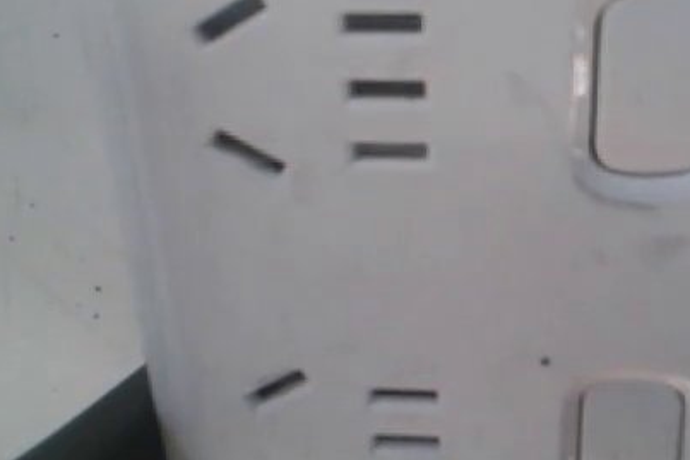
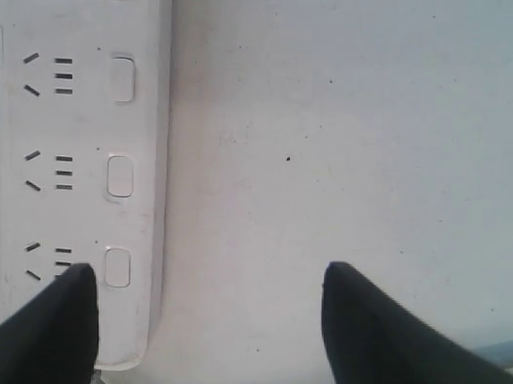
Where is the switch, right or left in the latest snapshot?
left
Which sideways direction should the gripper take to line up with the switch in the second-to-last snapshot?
right
